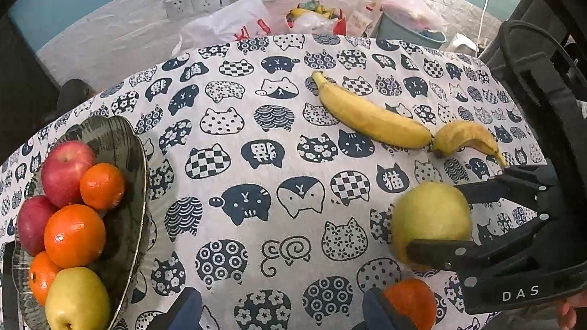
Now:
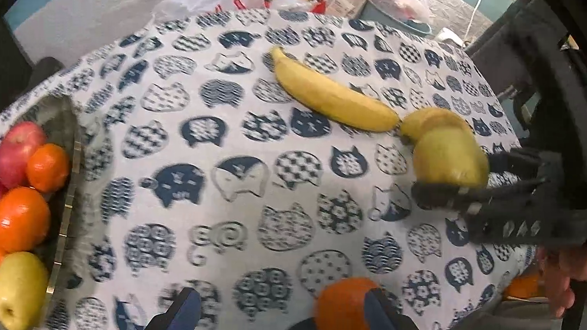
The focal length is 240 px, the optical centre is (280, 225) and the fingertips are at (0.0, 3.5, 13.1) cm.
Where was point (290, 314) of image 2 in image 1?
[352, 316]
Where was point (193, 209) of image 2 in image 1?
[261, 225]
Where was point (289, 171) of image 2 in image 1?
[343, 188]
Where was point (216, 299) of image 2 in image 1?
[286, 306]
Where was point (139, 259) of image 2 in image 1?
[212, 273]
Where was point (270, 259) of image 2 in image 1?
[333, 268]
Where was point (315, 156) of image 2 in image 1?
[364, 174]
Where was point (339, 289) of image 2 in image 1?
[397, 290]
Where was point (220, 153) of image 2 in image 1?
[281, 174]
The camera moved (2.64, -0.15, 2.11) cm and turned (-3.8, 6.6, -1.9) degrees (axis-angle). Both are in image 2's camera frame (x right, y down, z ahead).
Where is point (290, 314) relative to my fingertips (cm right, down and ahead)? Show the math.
Same point in image 1: (352, 316)
Lens distortion: too large to triangulate
Depth ≈ 16.0 cm
Right of the camera ≈ 0.7 cm
Down from the camera ≈ 6.3 cm
From the fingertips = (right, down, depth) − fingertips = (0.7, 6.3, 16.0) − (0.0, 3.5, 13.1) = (0.7, 2.8, 2.9) cm
Between the fingers? no
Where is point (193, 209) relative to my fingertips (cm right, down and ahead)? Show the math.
Same point in image 1: (261, 225)
Lens distortion: too large to triangulate
Depth ≈ 16.2 cm
Right of the camera ≈ -6.2 cm
Down from the camera ≈ -1.1 cm
From the fingertips = (right, down, depth) − fingertips = (-6.2, -1.1, 16.2) − (0.0, 3.5, 13.1) = (-6.2, -4.6, 3.1) cm
Between the fingers? no
